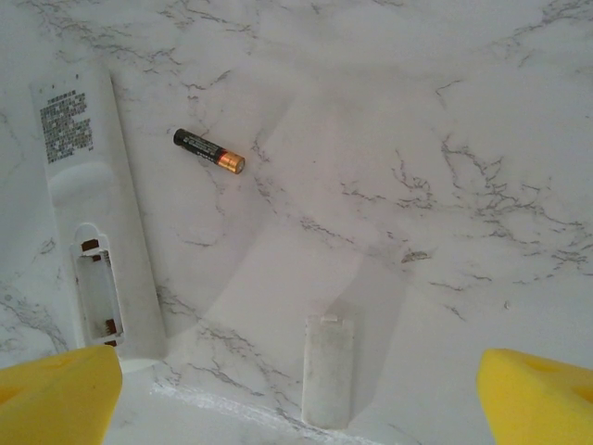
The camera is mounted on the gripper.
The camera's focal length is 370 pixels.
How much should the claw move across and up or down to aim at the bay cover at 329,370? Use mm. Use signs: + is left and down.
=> (-16, 74)
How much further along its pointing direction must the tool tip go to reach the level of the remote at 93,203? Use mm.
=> 119
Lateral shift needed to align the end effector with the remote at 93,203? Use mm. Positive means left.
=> 116
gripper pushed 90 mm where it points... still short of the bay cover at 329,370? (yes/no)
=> No
